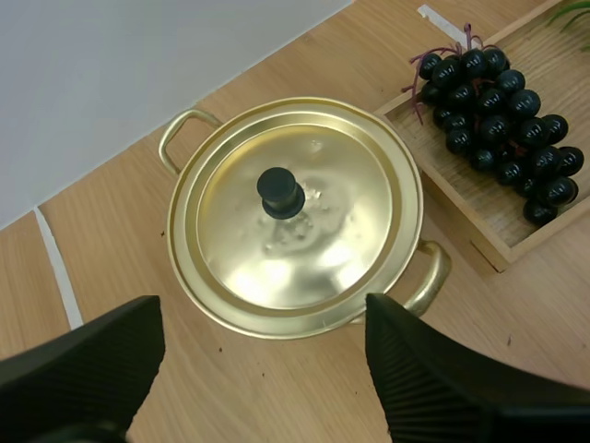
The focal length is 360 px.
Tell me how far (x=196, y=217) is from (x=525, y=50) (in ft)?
1.04

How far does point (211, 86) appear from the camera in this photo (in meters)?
0.38

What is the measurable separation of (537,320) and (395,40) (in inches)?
11.23

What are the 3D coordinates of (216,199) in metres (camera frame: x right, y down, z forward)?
(-0.059, -0.012, 0.255)

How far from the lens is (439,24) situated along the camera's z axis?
0.36 metres

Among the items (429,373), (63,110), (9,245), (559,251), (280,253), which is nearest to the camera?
(429,373)

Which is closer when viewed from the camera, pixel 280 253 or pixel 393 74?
pixel 280 253

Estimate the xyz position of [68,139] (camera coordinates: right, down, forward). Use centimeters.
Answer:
(-22.0, -7.3, 34.0)

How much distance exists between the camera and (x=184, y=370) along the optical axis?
284 millimetres

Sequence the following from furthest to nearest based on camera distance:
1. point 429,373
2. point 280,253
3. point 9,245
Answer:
point 9,245 > point 280,253 > point 429,373

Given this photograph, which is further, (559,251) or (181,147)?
(181,147)

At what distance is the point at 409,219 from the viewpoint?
215mm

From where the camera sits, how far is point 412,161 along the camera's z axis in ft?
0.75

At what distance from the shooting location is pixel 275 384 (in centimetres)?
26.7

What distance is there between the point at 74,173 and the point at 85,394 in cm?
36.1

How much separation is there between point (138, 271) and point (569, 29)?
0.44 metres

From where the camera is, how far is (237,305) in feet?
0.72

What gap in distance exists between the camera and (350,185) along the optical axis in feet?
0.77

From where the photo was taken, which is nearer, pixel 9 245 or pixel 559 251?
pixel 559 251

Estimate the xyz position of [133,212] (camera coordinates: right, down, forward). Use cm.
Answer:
(-16.3, -0.3, 35.1)

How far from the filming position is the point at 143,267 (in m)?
0.33

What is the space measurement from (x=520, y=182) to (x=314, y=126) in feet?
0.49

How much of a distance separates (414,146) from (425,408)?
0.26 metres
